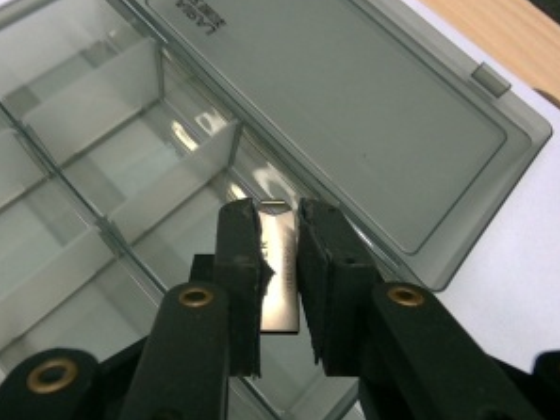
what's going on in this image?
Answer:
a black gripper is holding a small shiny metal object above a clear plastic organizer with its lid open.
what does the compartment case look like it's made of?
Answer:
it looks like see-through plastic.
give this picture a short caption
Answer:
gripper holding a small metal piece over an open divided case
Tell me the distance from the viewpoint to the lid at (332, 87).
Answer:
I'd say 0.216 meters.
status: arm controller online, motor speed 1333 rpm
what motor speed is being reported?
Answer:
1333 rpm
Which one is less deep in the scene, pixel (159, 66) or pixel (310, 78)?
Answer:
Pixel (159, 66) is nearer.
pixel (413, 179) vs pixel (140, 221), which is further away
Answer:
Pixel (413, 179) lies farther out.
